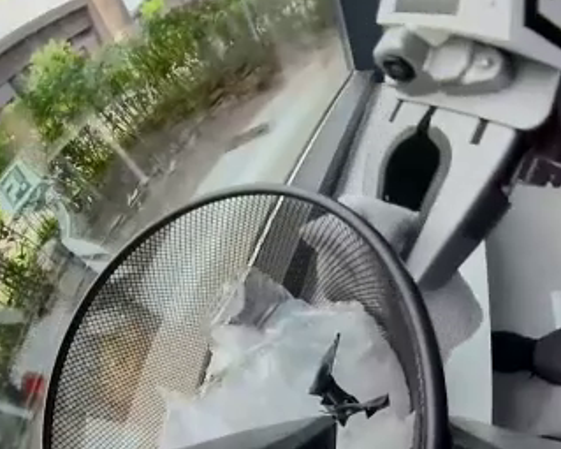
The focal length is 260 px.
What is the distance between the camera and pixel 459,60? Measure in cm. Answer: roughly 8.6 cm
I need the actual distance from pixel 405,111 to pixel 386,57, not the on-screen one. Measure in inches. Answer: roughly 1.2 in
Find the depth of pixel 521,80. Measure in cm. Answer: roughly 7.0 cm
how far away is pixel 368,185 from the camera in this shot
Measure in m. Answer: roughly 0.172 m
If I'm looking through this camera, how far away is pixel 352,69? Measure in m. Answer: roughly 0.803 m
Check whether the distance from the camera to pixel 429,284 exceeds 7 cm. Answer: yes
